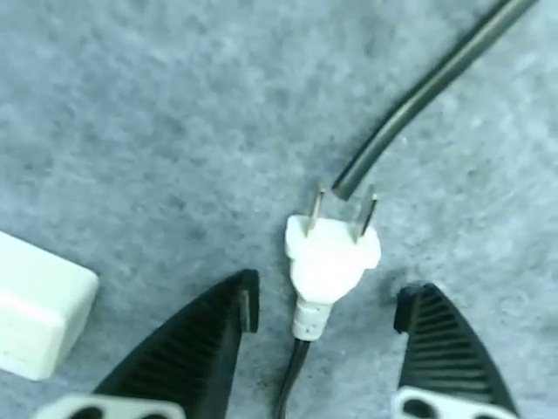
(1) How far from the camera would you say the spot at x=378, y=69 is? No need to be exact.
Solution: about 8 cm
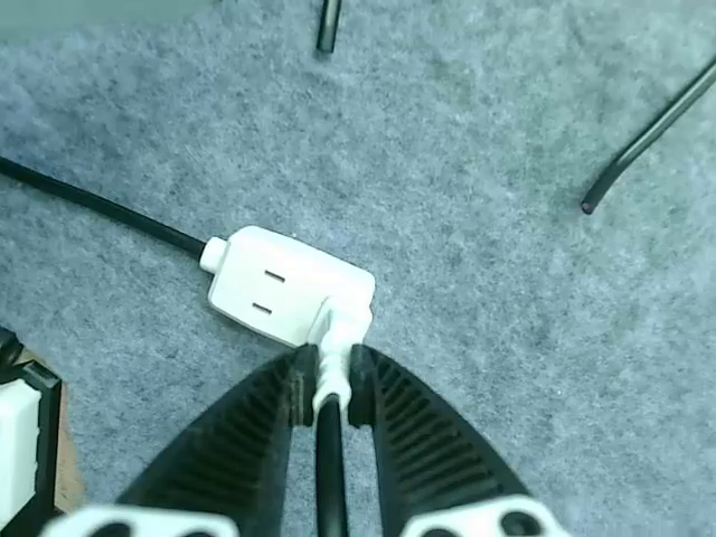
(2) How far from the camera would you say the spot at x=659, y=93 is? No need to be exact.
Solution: about 16 cm
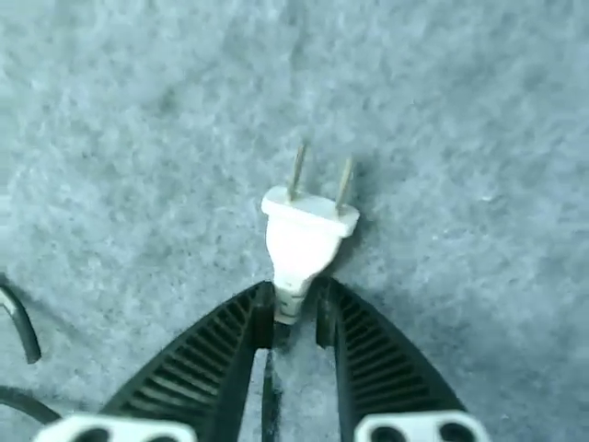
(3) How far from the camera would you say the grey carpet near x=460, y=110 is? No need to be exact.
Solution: about 10 cm
